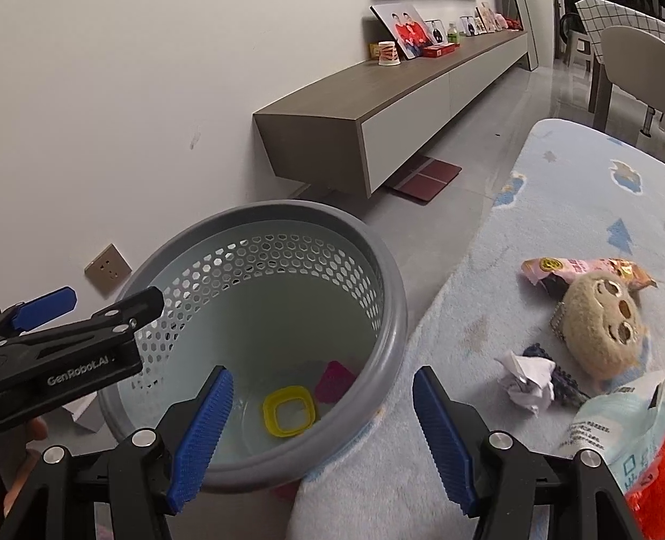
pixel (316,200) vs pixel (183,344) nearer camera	pixel (183,344)
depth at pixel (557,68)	2.319 m
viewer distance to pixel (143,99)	0.541 m
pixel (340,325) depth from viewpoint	0.374 m
